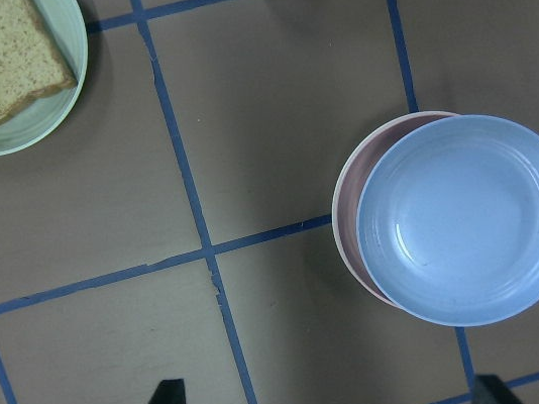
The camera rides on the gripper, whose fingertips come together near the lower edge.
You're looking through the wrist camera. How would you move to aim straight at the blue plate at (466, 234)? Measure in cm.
Move the gripper 15.5 cm right and 1.2 cm up.
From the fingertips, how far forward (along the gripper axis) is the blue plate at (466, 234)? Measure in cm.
28.4 cm along the approach axis.
